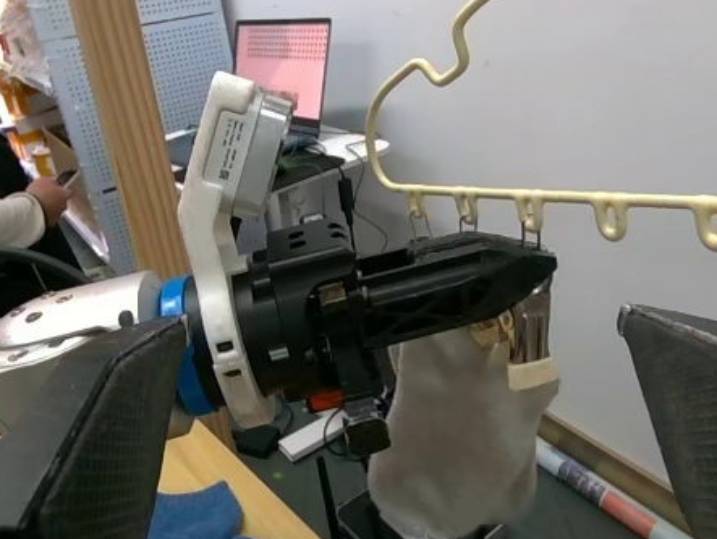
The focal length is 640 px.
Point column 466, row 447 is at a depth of 277 mm.
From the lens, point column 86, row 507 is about 68 mm away.
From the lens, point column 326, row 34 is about 1284 mm away.
